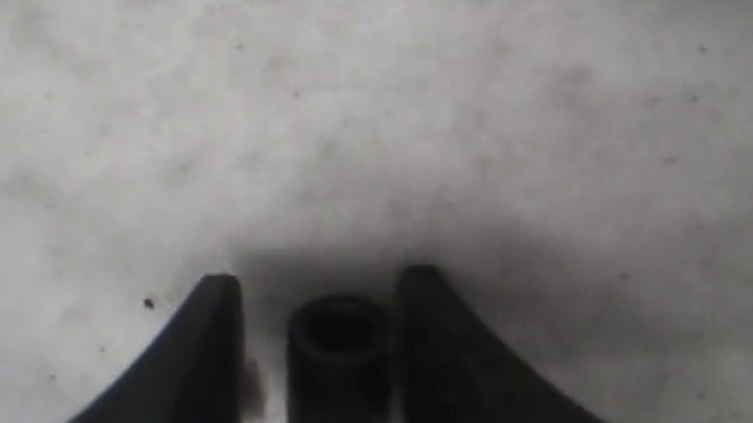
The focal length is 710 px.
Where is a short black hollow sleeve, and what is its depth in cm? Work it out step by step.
Position in the image: (341, 394)
Edge pixels: (288, 402), (391, 401)
Apparent size = √((391 - 288)² + (402 - 401)²) = 103 px
Real size ≈ 1.5 cm
Distance from the camera = focal length · real size / apparent size = 710 · 1.5 / 103 = 10.3 cm
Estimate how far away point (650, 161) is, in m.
0.094
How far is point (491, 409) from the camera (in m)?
0.077
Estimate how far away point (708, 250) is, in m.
0.097
